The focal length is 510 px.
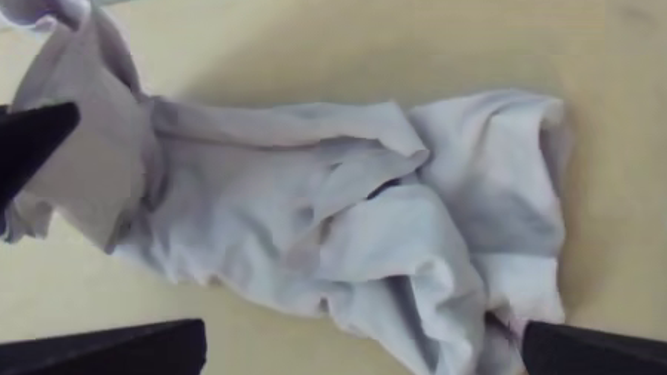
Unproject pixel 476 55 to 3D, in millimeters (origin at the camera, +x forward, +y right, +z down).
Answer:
(377, 110, -104)

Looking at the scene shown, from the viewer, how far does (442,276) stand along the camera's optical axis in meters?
0.30

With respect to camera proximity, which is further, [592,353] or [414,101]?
[414,101]

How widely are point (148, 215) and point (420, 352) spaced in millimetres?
239

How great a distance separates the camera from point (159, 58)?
47.8 cm

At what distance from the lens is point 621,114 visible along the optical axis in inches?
13.01

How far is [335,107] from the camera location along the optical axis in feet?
1.25

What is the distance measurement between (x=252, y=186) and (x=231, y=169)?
0.074ft

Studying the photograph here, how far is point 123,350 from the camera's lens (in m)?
0.07

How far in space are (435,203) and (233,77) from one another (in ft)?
0.75

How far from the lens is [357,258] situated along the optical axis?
33.6 centimetres

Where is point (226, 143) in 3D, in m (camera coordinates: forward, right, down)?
(0.400, -0.086, -0.036)

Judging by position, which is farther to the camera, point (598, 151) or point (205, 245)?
point (205, 245)

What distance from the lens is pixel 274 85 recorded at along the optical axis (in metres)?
0.43

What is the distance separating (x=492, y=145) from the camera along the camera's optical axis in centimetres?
31.8

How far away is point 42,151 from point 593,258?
0.34 meters

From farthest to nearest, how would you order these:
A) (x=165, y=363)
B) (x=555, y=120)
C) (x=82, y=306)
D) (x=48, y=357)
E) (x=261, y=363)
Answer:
(x=82, y=306) → (x=261, y=363) → (x=555, y=120) → (x=165, y=363) → (x=48, y=357)

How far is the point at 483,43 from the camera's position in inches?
14.85

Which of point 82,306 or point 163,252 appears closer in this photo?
point 163,252

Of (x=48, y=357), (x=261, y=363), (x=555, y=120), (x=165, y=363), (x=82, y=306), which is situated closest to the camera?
(x=48, y=357)

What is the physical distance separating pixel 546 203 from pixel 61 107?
11.15 inches

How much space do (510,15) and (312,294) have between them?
26.6 cm

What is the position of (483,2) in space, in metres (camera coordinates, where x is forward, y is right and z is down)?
(0.385, 0.121, -0.153)
